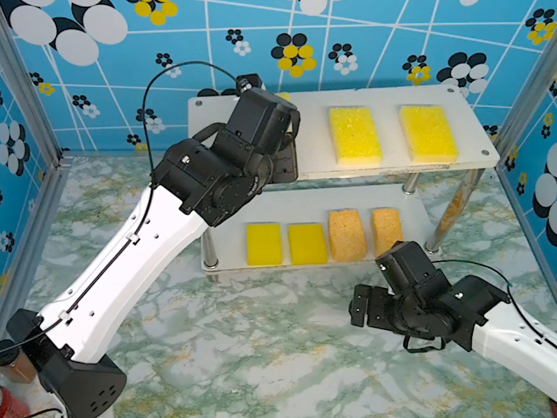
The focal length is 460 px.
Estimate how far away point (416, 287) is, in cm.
61.9
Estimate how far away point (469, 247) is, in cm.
104.4
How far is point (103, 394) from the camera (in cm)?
48.3
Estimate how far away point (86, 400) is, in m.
0.46
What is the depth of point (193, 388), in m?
0.85
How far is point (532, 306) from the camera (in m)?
0.95
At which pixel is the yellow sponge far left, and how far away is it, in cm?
(263, 241), 97.2 cm
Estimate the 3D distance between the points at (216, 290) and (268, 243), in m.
0.15
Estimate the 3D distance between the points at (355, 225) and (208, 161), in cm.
57.3
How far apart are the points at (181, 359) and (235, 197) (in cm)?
52.1
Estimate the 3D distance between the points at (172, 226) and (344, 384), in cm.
57.6
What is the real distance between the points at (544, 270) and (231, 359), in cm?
74.5
